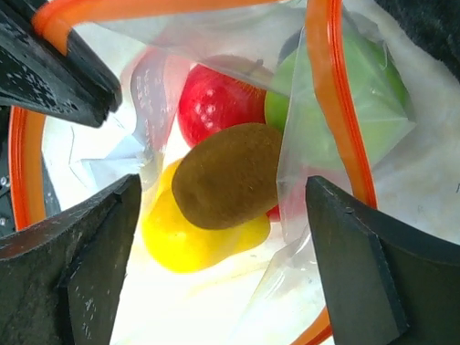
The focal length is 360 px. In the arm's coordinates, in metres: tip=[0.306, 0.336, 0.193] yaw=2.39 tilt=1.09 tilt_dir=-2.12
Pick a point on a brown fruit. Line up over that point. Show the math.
Brown fruit: at (226, 174)
Where the gripper would land: (251, 183)
Error right in the picture ≈ -0.010 m
Error up in the picture ≈ 0.004 m
Picture right, in the arm's axes = (cos(yaw), sin(yaw)) = (cos(2.39), sin(2.39)) = (-0.731, 0.683)
Picture up, in the arm's axes = (-sin(yaw), cos(yaw)) = (-0.683, -0.731)
Move = error right · picture right + error up · picture up = -0.010 · (-0.731, 0.683) + 0.004 · (-0.683, -0.731) = (0.005, -0.010) m
New position = tip + move = (0.306, 0.336) + (0.005, -0.010) = (0.311, 0.326) m
Distance to move = √(0.005² + (-0.010)²) = 0.011 m
Lined up before moving (within 0.02 m)? 0.011 < 0.02, so yes
